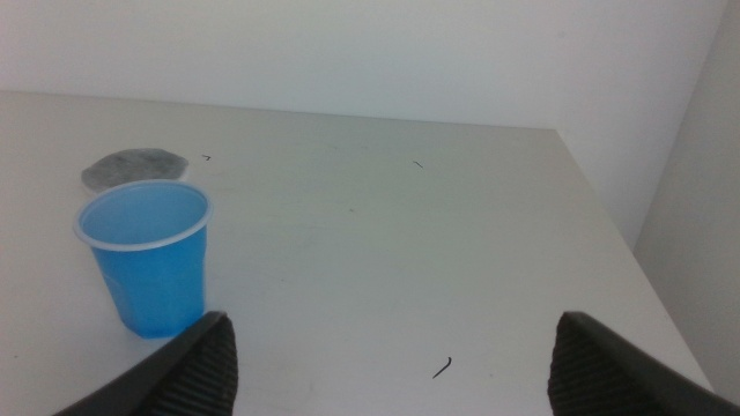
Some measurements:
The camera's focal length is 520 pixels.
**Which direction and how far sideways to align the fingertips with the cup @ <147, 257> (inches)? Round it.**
5 to the left

